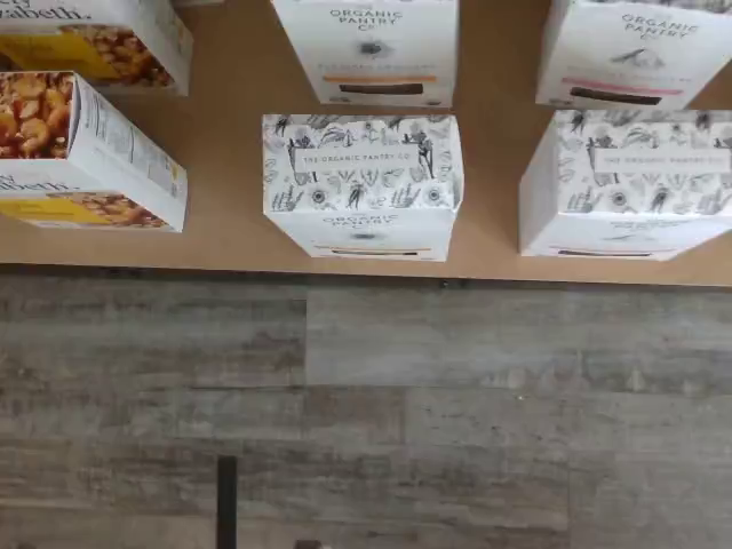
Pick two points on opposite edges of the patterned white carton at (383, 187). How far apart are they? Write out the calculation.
Physical span ~ 12.2 cm
Opposite edges: (264, 187), (462, 188)
Span in pixels = sqrt((462 - 264)**2 + (188 - 187)**2) = 198 px
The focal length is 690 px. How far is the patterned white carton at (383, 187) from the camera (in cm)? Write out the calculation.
Depth = focal length * physical span / span in pixels = 690 * 12.2 / 198 = 42.5 cm
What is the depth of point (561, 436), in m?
0.64
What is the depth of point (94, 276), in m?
0.70
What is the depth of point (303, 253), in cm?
61.2
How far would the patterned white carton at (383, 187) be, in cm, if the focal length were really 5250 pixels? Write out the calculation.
Depth = focal length * physical span / span in pixels = 5250 * 12.2 / 198 = 323.5 cm
